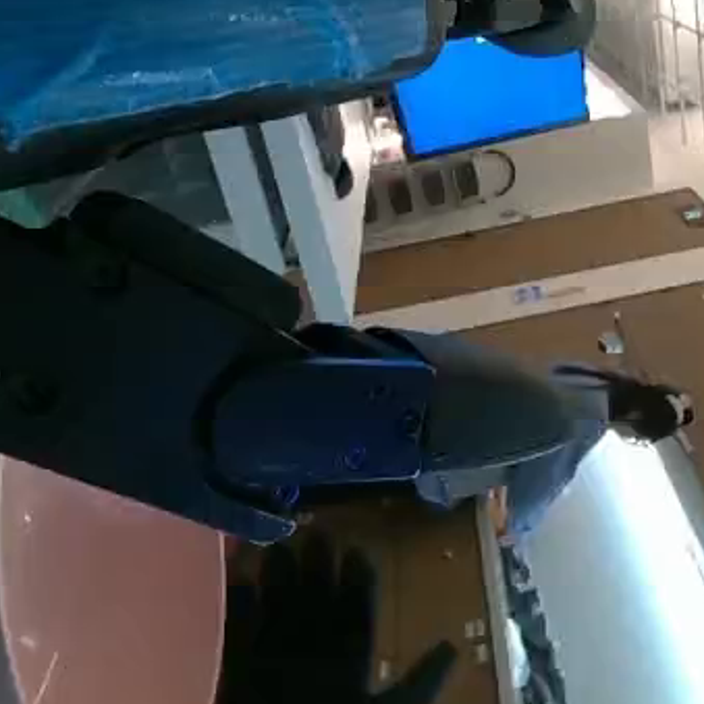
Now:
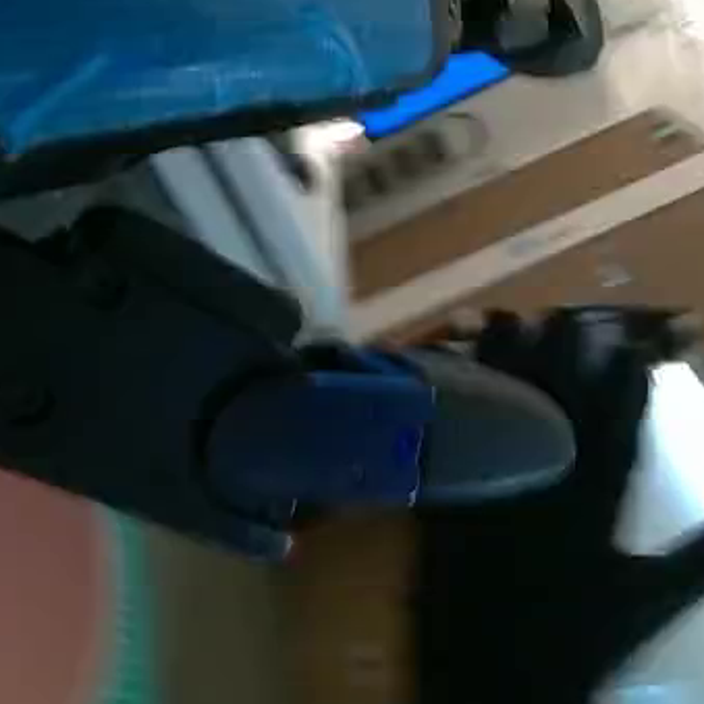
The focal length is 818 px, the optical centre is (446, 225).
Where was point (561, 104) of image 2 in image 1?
[594, 165]
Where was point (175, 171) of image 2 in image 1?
[218, 145]
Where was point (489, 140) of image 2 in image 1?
[519, 183]
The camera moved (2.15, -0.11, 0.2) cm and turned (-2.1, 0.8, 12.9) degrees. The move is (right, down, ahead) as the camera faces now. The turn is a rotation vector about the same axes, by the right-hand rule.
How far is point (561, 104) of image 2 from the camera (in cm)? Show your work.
In image 1: (594, 165)
Lens distortion: small
With the camera's turn undone = (594, 165) rotated by (2.1, -0.8, -12.9) degrees = (562, 105)
Disparity in x = 562 - 561 = 1 px, too small to triangulate
Depth by eye ~ 489.4 cm
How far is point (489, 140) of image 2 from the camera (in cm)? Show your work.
In image 1: (519, 183)
Lens distortion: small
With the camera's turn undone = (519, 183) rotated by (2.1, -0.8, -12.9) degrees = (493, 139)
Disparity in x = 493 - 489 = 4 px, too small to triangulate
Depth by eye ~ 491.4 cm
